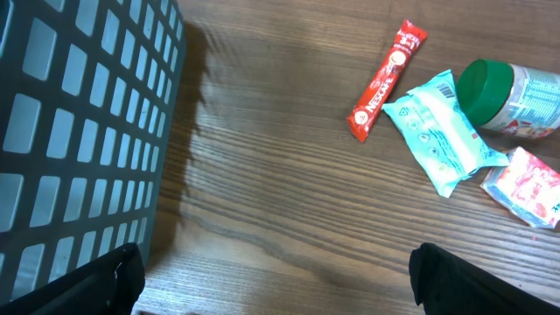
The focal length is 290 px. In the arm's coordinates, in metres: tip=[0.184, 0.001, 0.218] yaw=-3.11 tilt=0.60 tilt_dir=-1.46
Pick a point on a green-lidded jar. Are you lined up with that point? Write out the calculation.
Green-lidded jar: at (508, 93)
Spot straight below the gripper: (289, 215)
Offset right in the image ≈ 0.208 m
Offset up in the image ≈ 0.120 m
Image right, in the arm's axes = (cos(yaw), sin(yaw)) = (cos(-3.11), sin(-3.11)) = (-1.000, -0.032)
Image up, in the arm's axes = (-sin(yaw), cos(yaw)) = (0.032, -1.000)
Move = offset right × image right + offset up × image up = 0.208 × (-1.000, -0.032) + 0.120 × (0.032, -1.000) = (-0.204, -0.127) m
New position = tip + move = (0.184, 0.001) + (-0.204, -0.127) = (-0.020, -0.126) m
Length of the move = √((-0.204)² + (-0.127)²) = 0.240 m
Lined up (within 0.02 m)? 0.240 ≥ 0.02, so no
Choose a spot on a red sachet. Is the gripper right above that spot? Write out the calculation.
Red sachet: at (411, 36)
Spot straight below the gripper: (289, 215)
Offset right in the image ≈ 0.143 m
Offset up in the image ≈ 0.211 m
Image right, in the arm's axes = (cos(yaw), sin(yaw)) = (cos(-3.11), sin(-3.11)) = (-1.000, -0.032)
Image up, in the arm's axes = (-sin(yaw), cos(yaw)) = (0.032, -1.000)
Move = offset right × image right + offset up × image up = 0.143 × (-1.000, -0.032) + 0.211 × (0.032, -1.000) = (-0.136, -0.216) m
New position = tip + move = (0.184, 0.001) + (-0.136, -0.216) = (0.048, -0.215) m
Length of the move = √((-0.136)² + (-0.216)²) = 0.255 m
Lined up (within 0.02 m)? 0.255 ≥ 0.02, so no
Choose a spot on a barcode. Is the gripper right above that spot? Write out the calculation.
Barcode: at (444, 87)
Spot straight below the gripper: (289, 215)
Offset right in the image ≈ 0.164 m
Offset up in the image ≈ 0.139 m
Image right, in the arm's axes = (cos(yaw), sin(yaw)) = (cos(-3.11), sin(-3.11)) = (-1.000, -0.032)
Image up, in the arm's axes = (-sin(yaw), cos(yaw)) = (0.032, -1.000)
Move = offset right × image right + offset up × image up = 0.164 × (-1.000, -0.032) + 0.139 × (0.032, -1.000) = (-0.160, -0.144) m
New position = tip + move = (0.184, 0.001) + (-0.160, -0.144) = (0.024, -0.143) m
Length of the move = √((-0.160)² + (-0.144)²) = 0.215 m
Lined up (within 0.02 m)? 0.215 ≥ 0.02, so no
